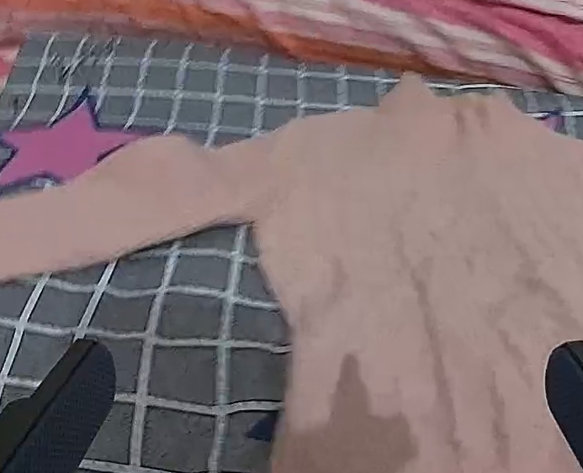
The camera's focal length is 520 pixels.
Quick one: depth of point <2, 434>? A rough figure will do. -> 7 cm
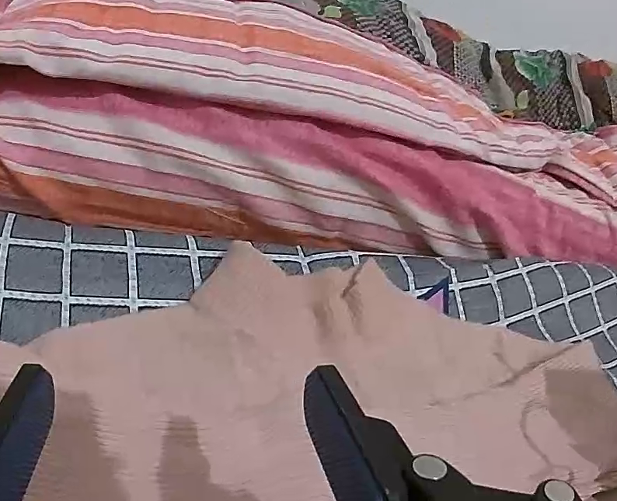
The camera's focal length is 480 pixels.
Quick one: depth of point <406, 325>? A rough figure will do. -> 33 cm
